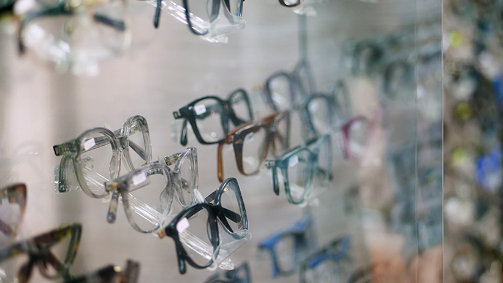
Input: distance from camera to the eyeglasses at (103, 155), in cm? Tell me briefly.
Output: Looks like 36.5 cm.
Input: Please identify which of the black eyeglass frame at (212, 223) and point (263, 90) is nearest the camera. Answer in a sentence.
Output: The black eyeglass frame at (212, 223) is nearer.
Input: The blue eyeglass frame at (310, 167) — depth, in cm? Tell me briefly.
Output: Maybe 53.2 cm.
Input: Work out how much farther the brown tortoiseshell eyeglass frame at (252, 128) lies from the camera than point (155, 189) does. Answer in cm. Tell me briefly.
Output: Estimated 8.7 cm.
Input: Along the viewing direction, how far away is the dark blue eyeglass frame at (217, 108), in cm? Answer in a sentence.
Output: I'd say 46.8 cm.
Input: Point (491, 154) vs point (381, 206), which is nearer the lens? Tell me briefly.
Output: Point (381, 206), by the look of it.
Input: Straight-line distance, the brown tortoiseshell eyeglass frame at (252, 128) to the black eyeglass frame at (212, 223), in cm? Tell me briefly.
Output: Somewhere around 11.5 cm.
